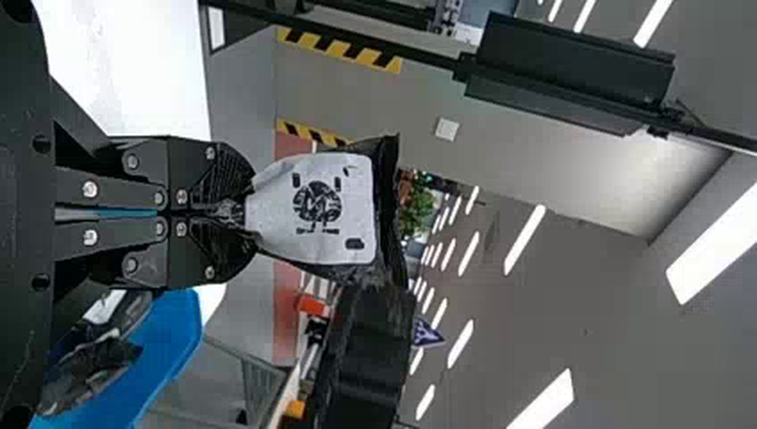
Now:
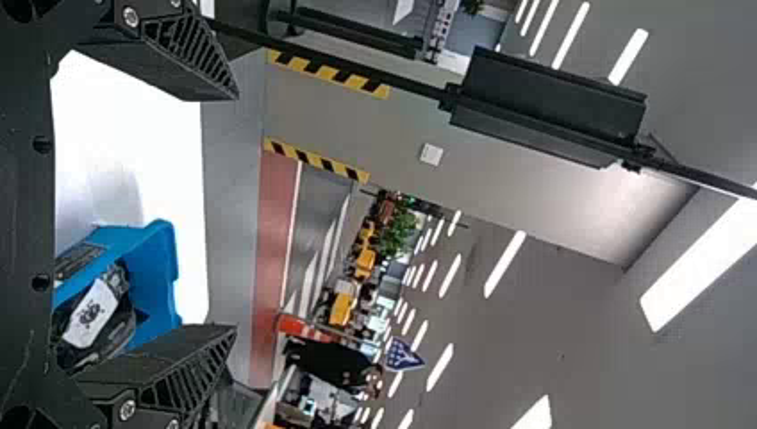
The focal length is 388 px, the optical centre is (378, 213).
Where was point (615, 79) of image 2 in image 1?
[640, 41]
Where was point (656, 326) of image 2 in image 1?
[682, 298]
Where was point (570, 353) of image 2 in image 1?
[593, 327]
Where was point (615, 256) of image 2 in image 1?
[639, 228]
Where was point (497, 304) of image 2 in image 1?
[517, 282]
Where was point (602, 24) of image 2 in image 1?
out of view
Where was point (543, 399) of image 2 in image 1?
[565, 372]
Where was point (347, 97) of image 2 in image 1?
[358, 74]
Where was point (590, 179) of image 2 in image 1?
[612, 150]
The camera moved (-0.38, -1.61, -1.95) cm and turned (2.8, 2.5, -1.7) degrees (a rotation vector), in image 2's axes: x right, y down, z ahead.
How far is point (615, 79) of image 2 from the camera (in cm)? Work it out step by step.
Match in image 1: (640, 41)
Lens distortion: small
With the camera's turn undone = (640, 41) rotated by (-2.8, -2.5, 1.7) degrees = (616, 75)
Shift in y = 75 − 79 = -4 px, too small to triangulate
Depth ≈ 380.0 cm
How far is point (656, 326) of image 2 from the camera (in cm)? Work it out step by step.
Match in image 1: (682, 298)
Lens distortion: small
With the camera's turn undone = (682, 298) rotated by (-2.8, -2.5, 1.7) degrees = (656, 324)
Shift in y = 324 − 326 = -2 px, too small to triangulate
Depth ≈ 213.3 cm
